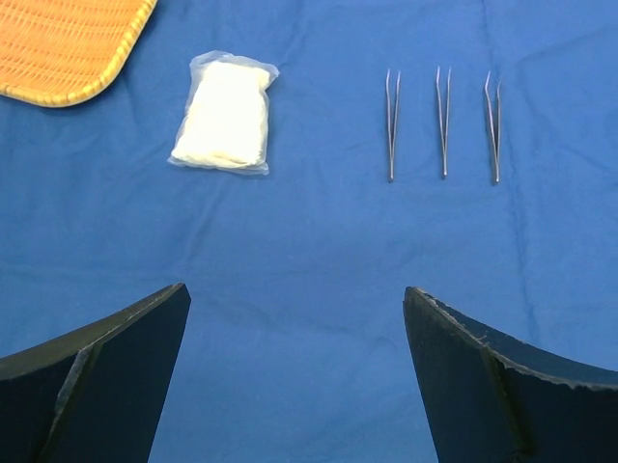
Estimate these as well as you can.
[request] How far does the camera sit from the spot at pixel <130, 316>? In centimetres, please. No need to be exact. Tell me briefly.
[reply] The distance from the camera to the spot at pixel <130, 316> is 11 centimetres.
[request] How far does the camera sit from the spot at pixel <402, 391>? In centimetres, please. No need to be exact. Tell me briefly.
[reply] The distance from the camera to the spot at pixel <402, 391> is 30 centimetres.
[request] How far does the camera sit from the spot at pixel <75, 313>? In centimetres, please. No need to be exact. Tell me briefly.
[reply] The distance from the camera to the spot at pixel <75, 313> is 32 centimetres.
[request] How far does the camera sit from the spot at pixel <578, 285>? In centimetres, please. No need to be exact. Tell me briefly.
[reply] The distance from the camera to the spot at pixel <578, 285> is 33 centimetres.
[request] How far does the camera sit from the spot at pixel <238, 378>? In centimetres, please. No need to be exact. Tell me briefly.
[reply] The distance from the camera to the spot at pixel <238, 378> is 30 centimetres.
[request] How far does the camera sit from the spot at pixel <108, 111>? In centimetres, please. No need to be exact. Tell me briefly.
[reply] The distance from the camera to the spot at pixel <108, 111> is 37 centimetres.
